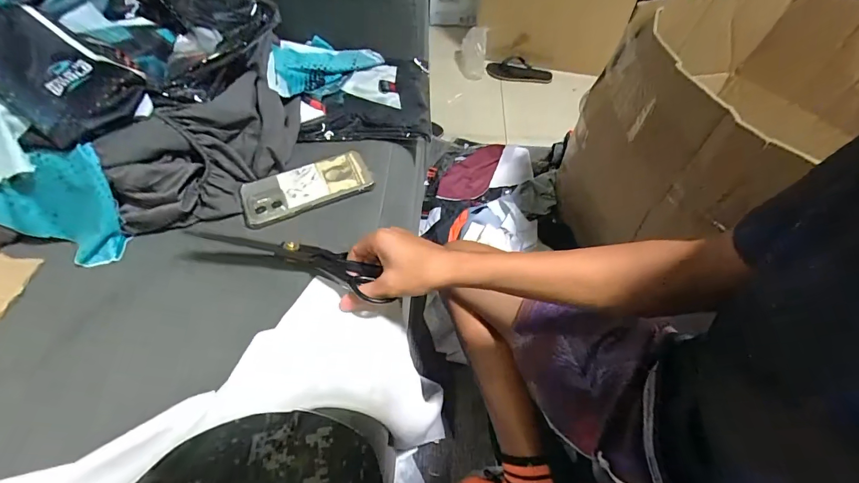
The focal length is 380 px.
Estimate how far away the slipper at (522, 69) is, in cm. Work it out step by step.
Opposite edges: (485, 68), (552, 73)
Real size across the view ≈ 25.2 cm
Size in pixels = √((552 - 485)² + (73 - 68)²) = 67 px
Depth = focal length · real size / size in pixels = 380 · 25.2 / 67 = 142.9 cm
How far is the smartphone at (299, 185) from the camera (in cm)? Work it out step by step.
Opposite edges: (243, 212), (371, 172)
Real size across the view ≈ 17.8 cm
Size in pixels = √((371 - 243)² + (212 - 172)²) = 134 px
Depth = focal length · real size / size in pixels = 380 · 17.8 / 134 = 50.5 cm
